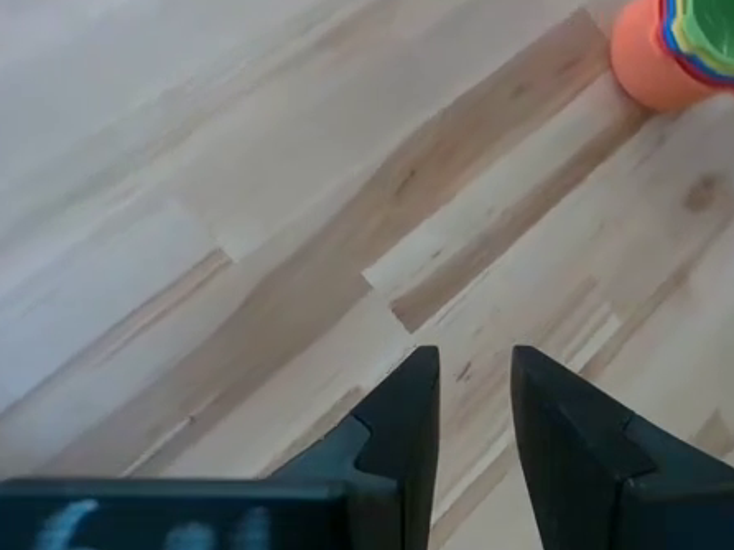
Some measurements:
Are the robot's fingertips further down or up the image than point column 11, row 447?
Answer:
up
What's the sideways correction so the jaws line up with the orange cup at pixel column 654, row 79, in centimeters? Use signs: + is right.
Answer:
+12.4
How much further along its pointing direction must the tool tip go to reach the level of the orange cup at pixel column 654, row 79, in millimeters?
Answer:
250
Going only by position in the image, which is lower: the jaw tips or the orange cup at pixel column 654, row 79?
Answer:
the jaw tips
